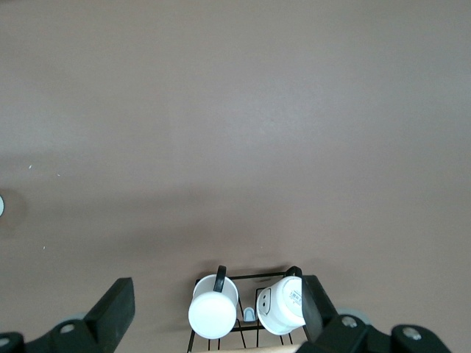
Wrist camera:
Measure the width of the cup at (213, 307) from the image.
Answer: 8.2 cm
